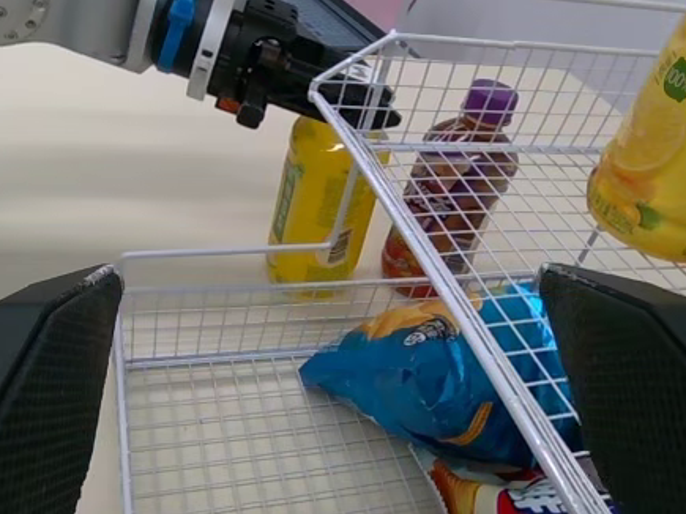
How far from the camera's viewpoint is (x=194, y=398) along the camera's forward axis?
327 mm

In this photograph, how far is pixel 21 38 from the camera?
0.955 ft

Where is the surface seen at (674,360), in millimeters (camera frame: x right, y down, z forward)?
(37, 12, 74)

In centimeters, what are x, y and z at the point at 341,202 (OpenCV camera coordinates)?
(-0.1, -2.8, 32.2)

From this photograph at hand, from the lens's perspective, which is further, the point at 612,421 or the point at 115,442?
the point at 115,442

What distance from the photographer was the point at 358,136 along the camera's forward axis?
0.893 ft

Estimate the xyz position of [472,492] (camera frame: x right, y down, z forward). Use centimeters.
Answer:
(5.3, 9.7, 26.4)

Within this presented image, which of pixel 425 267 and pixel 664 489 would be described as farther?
pixel 425 267

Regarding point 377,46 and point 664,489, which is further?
point 377,46

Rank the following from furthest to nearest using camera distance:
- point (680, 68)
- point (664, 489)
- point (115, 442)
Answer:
point (115, 442) > point (680, 68) > point (664, 489)

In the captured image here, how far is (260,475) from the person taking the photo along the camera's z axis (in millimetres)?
299

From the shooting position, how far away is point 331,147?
0.33 meters

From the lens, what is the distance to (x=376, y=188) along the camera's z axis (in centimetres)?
20.3

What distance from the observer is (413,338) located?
9.87 inches

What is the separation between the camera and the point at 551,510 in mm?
236

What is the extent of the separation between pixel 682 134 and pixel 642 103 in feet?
0.07

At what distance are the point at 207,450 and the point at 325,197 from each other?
0.15 m

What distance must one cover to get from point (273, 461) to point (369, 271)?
172 mm

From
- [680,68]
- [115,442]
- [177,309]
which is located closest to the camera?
[680,68]

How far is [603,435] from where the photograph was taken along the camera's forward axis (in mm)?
88

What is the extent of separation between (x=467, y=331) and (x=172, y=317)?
24.5 centimetres

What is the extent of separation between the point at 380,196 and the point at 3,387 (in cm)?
15.0
